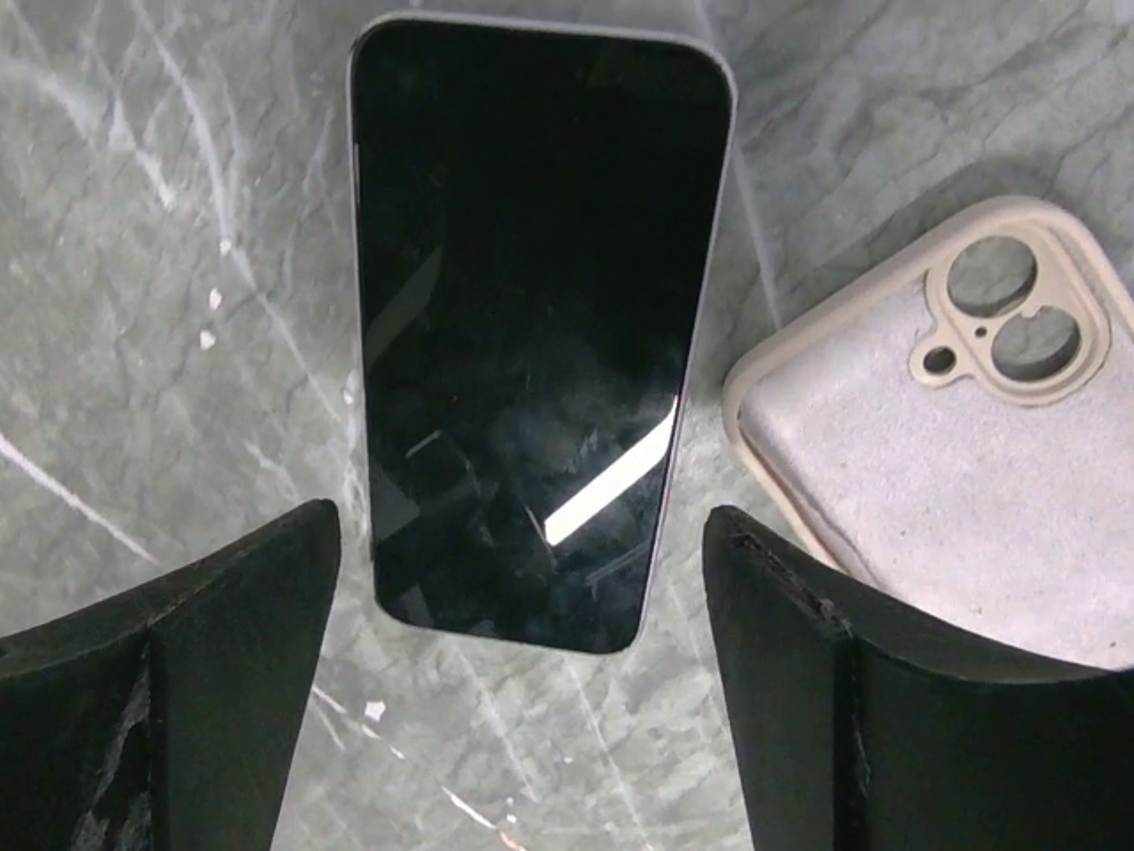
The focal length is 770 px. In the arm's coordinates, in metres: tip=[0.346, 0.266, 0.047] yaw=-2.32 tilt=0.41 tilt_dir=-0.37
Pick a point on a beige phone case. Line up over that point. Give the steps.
Beige phone case: pixel (1010, 479)
Where the gripper would land: (547, 443)
Offset right in the picture ≈ 0.103 m
Offset up in the picture ≈ -0.005 m
Picture right, in the arm's axes = (cos(yaw), sin(yaw)) = (cos(-2.32), sin(-2.32)) = (-0.681, -0.732)
Picture up, in the arm's axes = (-sin(yaw), cos(yaw)) = (0.732, -0.681)
Move = offset right × picture right + offset up × picture up = 0.103 × (-0.681, -0.732) + (-0.005) × (0.732, -0.681) = (-0.074, -0.072) m
Goal = tip + move = (0.346, 0.266) + (-0.074, -0.072) = (0.272, 0.194) m
Distance to move = √((-0.074)² + (-0.072)²) = 0.103 m
Lined up before the move (within 0.02 m)? 0.103 ≥ 0.02, so no
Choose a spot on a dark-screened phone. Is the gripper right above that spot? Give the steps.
Dark-screened phone: pixel (539, 337)
Where the gripper would land: (547, 443)
Offset right in the picture ≈ -0.003 m
Offset up in the picture ≈ 0.026 m
Picture right, in the arm's axes = (cos(yaw), sin(yaw)) = (cos(-2.32), sin(-2.32)) = (-0.681, -0.732)
Picture up, in the arm's axes = (-sin(yaw), cos(yaw)) = (0.732, -0.681)
Move = offset right × picture right + offset up × picture up = -0.003 × (-0.681, -0.732) + 0.026 × (0.732, -0.681) = (0.021, -0.016) m
Goal = tip + move = (0.346, 0.266) + (0.021, -0.016) = (0.367, 0.250) m
Distance to move = √(0.021² + (-0.016)²) = 0.026 m
Lined up (within 0.02 m)? 0.026 ≥ 0.02, so no
